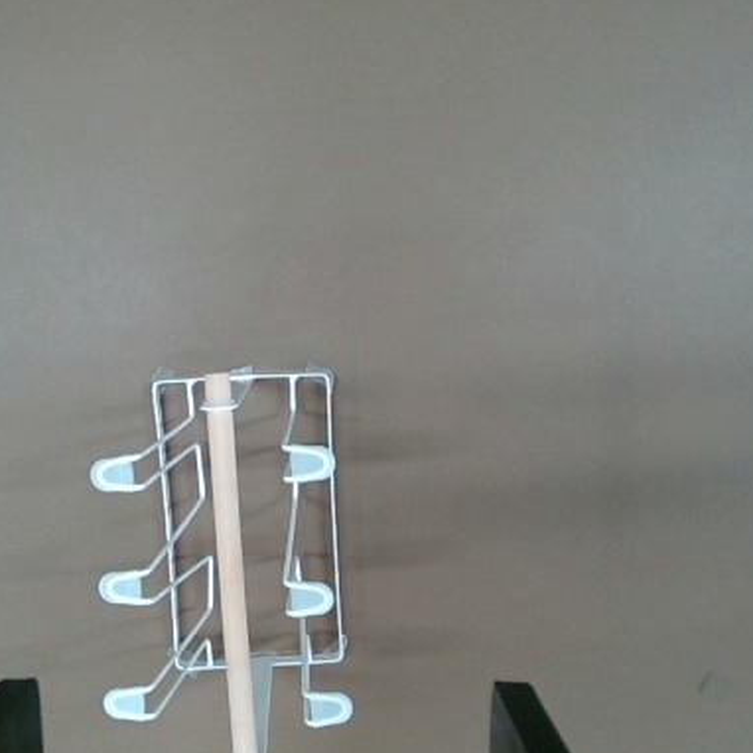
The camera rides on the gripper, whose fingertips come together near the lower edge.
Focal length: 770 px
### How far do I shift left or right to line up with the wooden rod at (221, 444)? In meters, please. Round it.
0.04 m left.

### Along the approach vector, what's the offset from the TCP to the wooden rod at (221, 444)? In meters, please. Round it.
0.25 m.

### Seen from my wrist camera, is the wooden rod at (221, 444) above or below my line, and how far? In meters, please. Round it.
0.04 m up.

